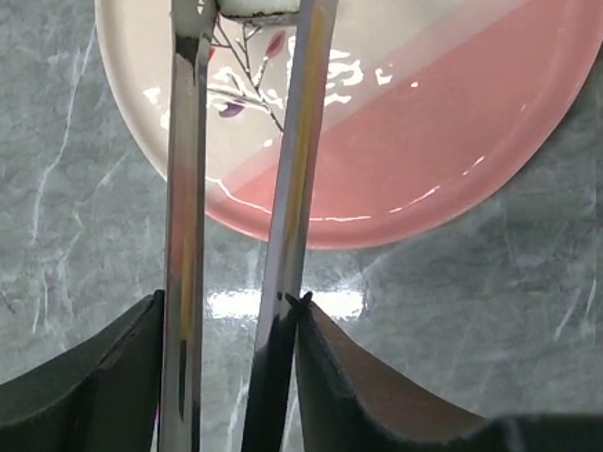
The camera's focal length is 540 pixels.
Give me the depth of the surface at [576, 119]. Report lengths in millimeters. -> Roughly 223 millimeters
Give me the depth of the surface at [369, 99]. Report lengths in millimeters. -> Roughly 231 millimeters
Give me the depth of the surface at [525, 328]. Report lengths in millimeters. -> Roughly 242 millimeters
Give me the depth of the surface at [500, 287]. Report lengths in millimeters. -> Roughly 241 millimeters
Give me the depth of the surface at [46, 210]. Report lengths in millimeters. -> Roughly 288 millimeters
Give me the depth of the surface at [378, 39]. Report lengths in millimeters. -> Roughly 226 millimeters
